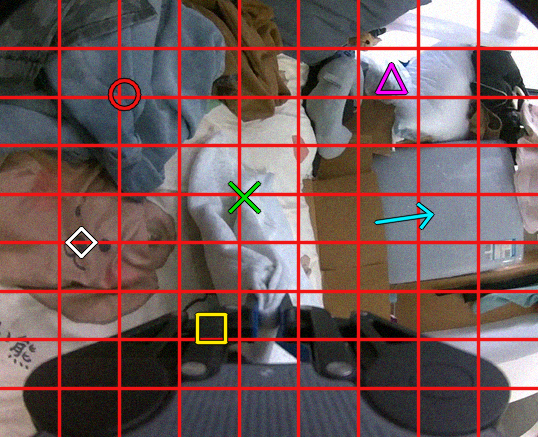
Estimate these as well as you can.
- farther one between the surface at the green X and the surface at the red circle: the surface at the green X
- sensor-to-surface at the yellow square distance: 8.2 centimeters
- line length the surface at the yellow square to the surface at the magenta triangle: 78.5 centimeters
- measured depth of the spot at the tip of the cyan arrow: 68.5 centimeters
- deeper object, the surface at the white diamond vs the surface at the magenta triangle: the surface at the magenta triangle
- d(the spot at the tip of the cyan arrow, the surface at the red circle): 84.4 centimeters
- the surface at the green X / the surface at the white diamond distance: 17.6 centimeters
